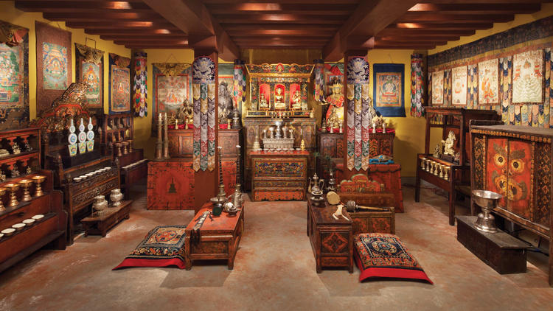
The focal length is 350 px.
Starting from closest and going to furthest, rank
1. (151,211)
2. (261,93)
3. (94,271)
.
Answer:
1. (94,271)
2. (151,211)
3. (261,93)

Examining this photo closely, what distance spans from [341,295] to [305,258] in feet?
3.71

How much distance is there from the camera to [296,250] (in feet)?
17.9

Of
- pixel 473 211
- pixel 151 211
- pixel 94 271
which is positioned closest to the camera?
pixel 94 271

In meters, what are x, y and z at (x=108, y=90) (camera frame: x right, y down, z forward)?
(-4.20, -1.63, 8.74)

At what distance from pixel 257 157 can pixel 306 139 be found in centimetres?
171

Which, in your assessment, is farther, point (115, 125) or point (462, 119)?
point (115, 125)

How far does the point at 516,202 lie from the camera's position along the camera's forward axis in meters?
5.07

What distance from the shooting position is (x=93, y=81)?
805 cm

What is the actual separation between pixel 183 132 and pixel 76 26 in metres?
3.31

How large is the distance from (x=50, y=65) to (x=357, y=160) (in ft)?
20.3

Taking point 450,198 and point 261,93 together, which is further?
point 261,93

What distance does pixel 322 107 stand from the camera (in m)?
10.2

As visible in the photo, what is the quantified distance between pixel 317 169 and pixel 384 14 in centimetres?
503

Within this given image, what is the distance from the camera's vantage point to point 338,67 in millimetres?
10094

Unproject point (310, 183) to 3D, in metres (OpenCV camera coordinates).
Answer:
(0.65, 0.52, 6.57)

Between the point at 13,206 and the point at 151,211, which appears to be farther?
the point at 151,211

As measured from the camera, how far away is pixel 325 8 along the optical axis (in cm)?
575

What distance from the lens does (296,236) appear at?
6039mm

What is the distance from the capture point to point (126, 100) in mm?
9586

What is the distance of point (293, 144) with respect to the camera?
30.8 feet

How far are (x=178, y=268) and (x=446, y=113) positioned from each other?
6.20 metres

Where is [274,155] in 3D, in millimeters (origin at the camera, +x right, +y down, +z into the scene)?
(-44, 9, 8430)
